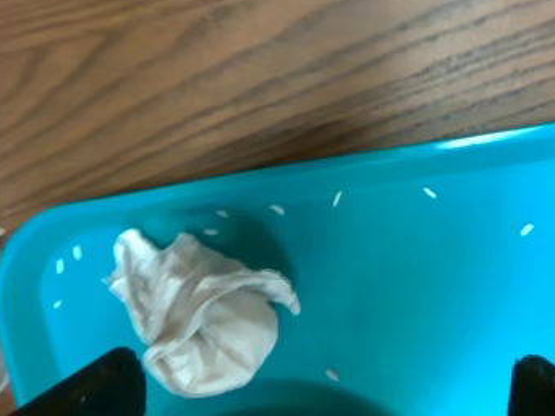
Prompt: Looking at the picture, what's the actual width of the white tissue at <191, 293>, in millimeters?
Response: 75 mm

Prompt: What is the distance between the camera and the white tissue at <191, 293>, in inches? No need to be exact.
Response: 8 in

